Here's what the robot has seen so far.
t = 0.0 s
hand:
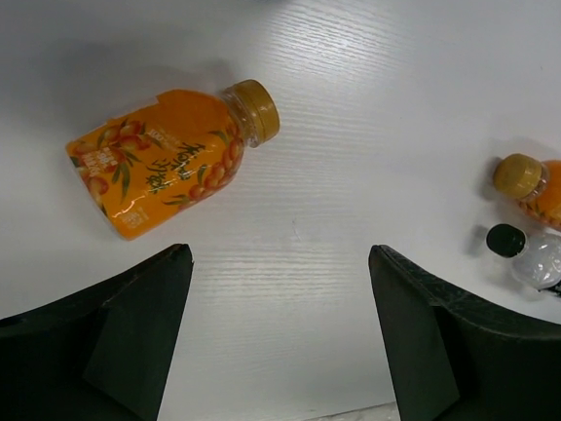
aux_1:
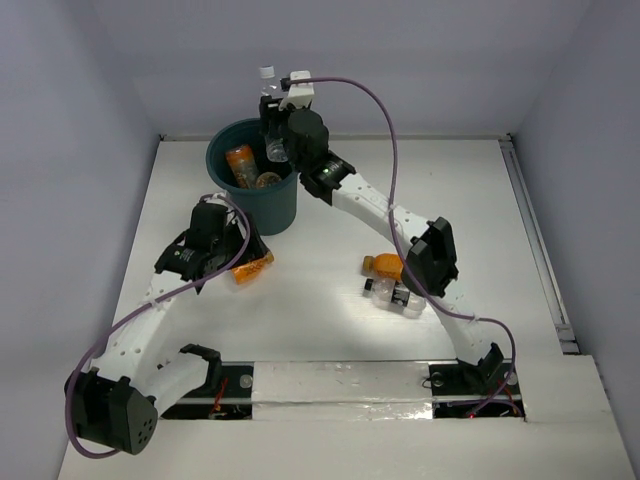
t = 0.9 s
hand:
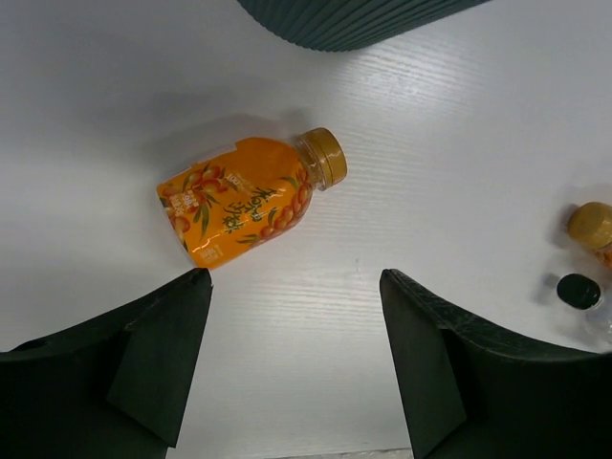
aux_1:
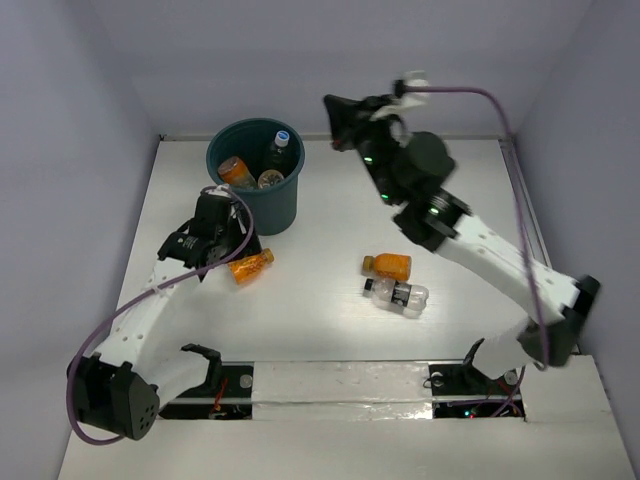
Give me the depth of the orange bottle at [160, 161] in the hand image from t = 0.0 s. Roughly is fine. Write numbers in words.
twenty centimetres
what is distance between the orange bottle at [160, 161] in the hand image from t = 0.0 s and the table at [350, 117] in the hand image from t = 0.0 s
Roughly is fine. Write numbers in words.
sixteen centimetres
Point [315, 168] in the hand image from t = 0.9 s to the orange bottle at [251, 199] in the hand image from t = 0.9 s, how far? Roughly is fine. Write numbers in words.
five centimetres
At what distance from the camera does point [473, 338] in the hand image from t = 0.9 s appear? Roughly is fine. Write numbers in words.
eight centimetres
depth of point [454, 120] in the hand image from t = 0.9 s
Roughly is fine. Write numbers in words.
thirty centimetres
